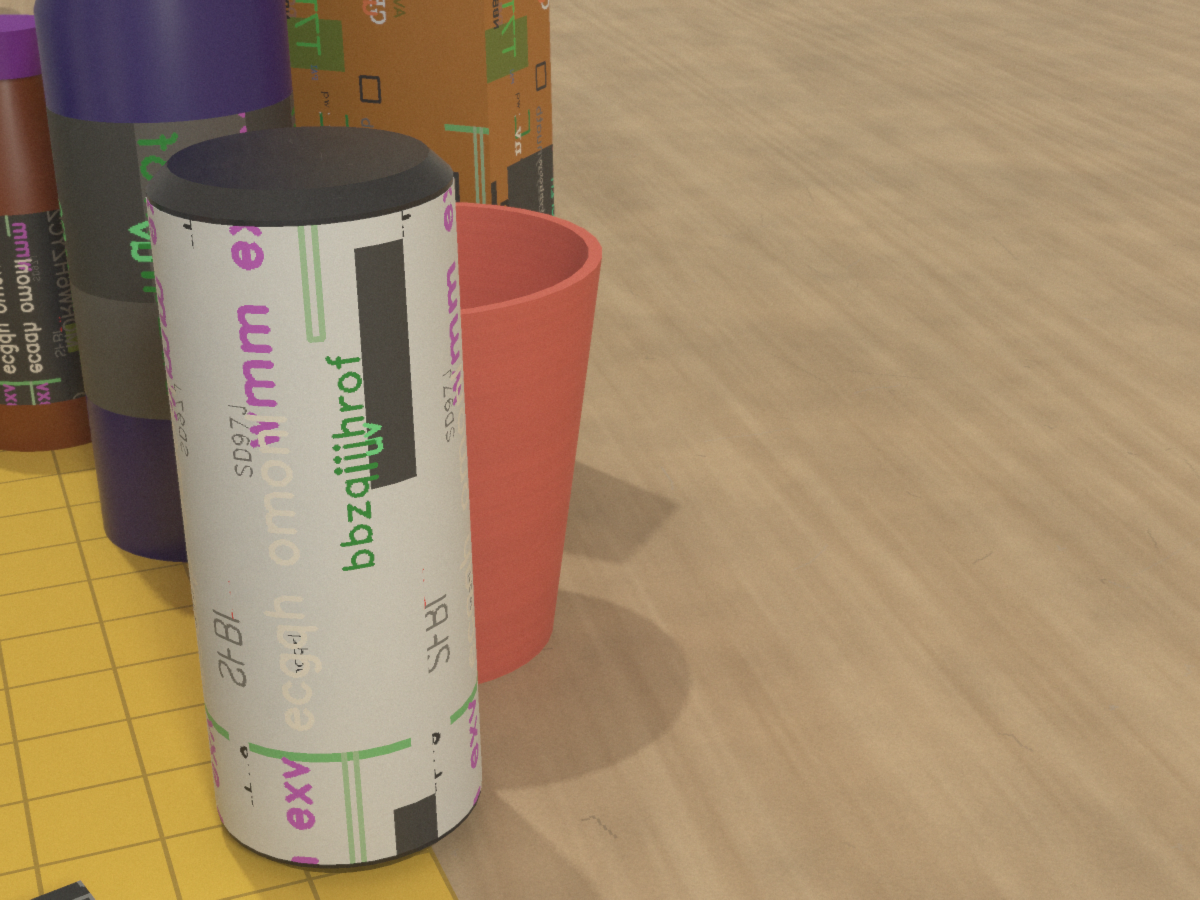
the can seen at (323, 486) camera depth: 309 millimetres.
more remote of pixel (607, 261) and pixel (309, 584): Pixel (607, 261).
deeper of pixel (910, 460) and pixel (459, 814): Pixel (910, 460).
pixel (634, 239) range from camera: 731 millimetres.
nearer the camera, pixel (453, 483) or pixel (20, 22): Pixel (453, 483).
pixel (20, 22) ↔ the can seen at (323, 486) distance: 267 millimetres.
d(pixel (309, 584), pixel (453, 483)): 32 millimetres.
